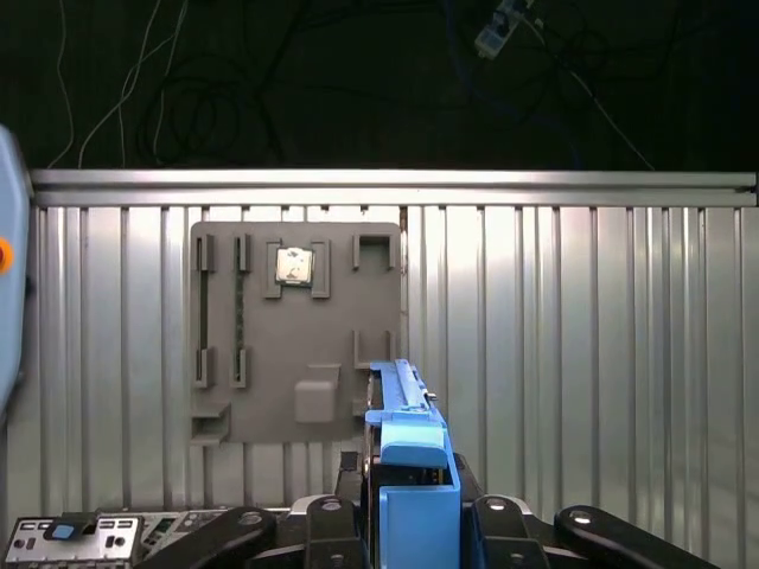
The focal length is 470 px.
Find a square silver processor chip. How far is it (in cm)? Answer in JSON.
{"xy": [293, 261], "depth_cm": 44.9}
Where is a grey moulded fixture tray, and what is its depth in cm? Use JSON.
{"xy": [297, 301], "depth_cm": 46.0}
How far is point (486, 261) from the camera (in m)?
0.48
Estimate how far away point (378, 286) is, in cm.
46.6
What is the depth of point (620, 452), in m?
0.48
